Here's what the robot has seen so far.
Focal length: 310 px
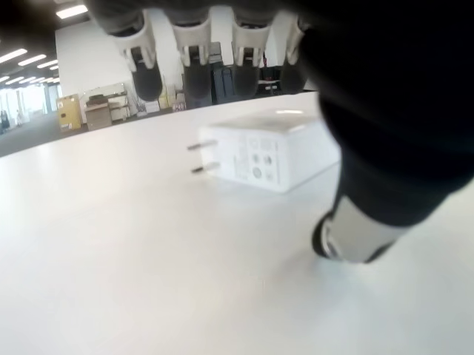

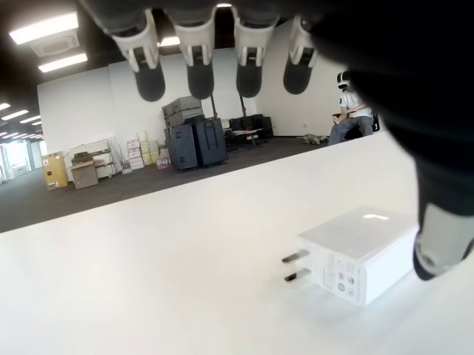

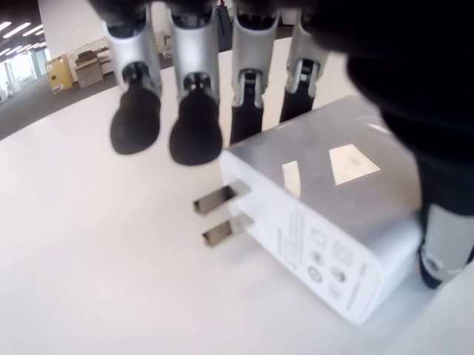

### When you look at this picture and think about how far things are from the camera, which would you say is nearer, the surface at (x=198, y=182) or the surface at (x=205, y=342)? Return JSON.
{"result": "surface at (x=205, y=342)"}

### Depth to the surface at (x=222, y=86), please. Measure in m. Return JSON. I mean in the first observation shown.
{"result_m": 4.32}

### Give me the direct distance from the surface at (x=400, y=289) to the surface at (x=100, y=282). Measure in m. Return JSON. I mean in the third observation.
{"result_m": 0.10}

